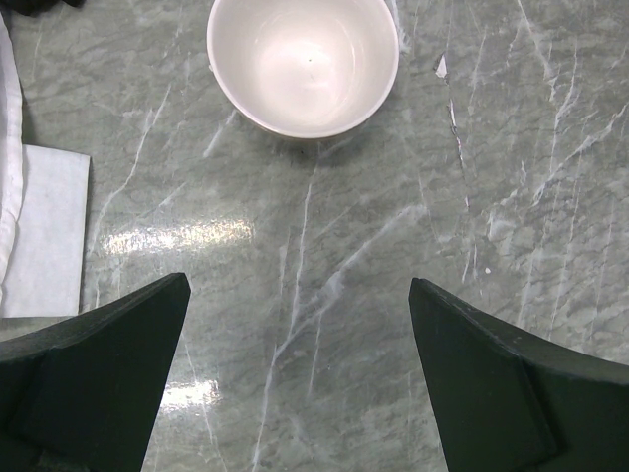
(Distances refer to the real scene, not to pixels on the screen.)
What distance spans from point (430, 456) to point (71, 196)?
0.312m

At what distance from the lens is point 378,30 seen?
246 millimetres

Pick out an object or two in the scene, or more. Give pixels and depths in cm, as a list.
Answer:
- folded white cloth [41,231]: 24.6 cm
- white bowl [303,61]: 28.5 cm

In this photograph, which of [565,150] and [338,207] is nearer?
[338,207]

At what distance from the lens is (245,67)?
26.7cm

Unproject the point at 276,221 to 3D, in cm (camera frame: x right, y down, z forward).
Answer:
(-2.8, -1.0, 28.1)

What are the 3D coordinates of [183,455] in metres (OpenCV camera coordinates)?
(-0.089, 0.149, 0.261)

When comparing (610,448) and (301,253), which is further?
(301,253)

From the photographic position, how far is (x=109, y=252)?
10.39 inches

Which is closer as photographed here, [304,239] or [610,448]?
[610,448]

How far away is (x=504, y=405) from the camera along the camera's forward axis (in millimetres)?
76

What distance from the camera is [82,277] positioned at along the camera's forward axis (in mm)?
260

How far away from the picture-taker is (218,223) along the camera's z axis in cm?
27.6

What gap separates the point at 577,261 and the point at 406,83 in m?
0.199

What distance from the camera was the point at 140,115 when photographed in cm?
27.3

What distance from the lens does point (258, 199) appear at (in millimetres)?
281

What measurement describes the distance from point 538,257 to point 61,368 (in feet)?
1.070

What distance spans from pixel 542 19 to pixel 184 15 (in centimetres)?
29.0
